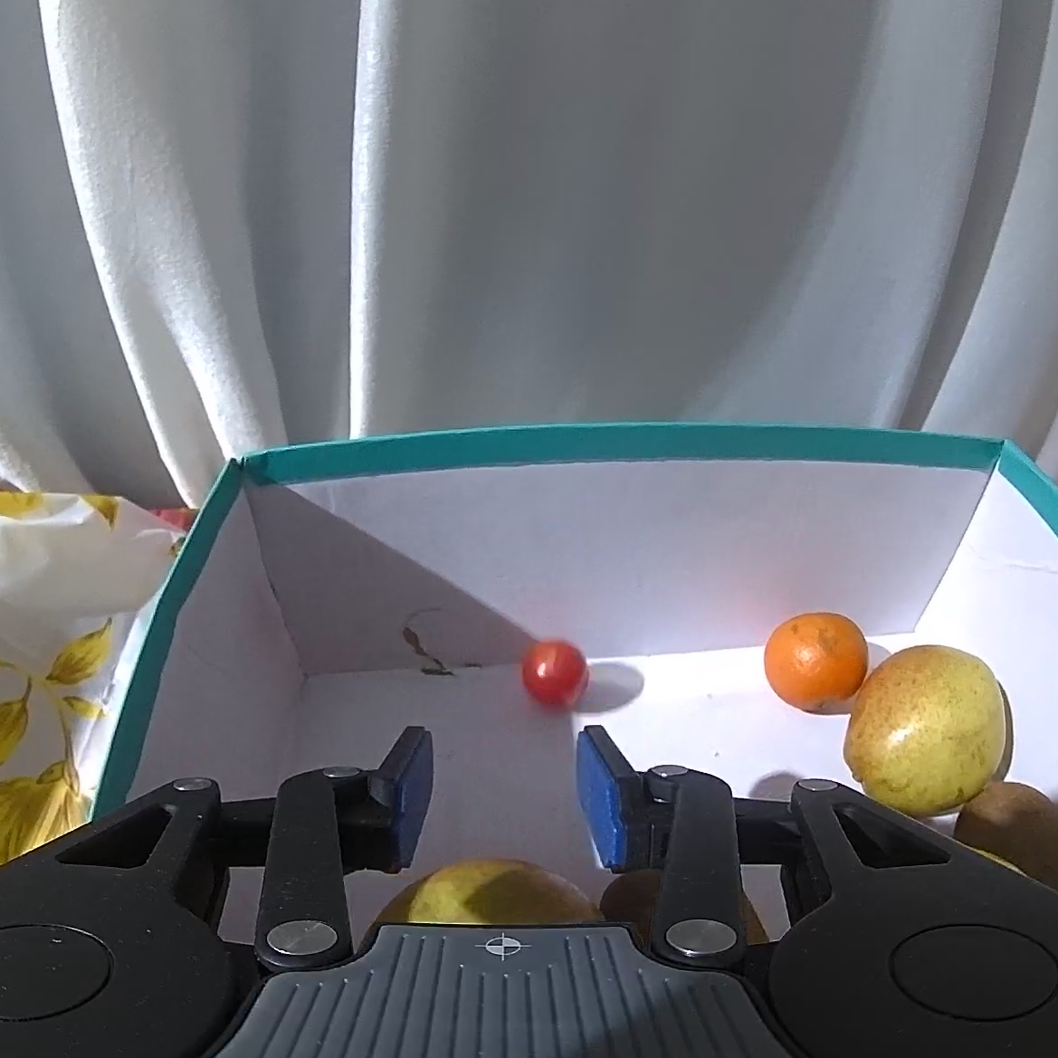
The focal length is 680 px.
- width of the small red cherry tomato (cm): 2.6
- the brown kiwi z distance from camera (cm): 16.3
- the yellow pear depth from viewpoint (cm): 18.7
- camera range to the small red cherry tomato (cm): 24.6
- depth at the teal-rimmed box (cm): 20.5
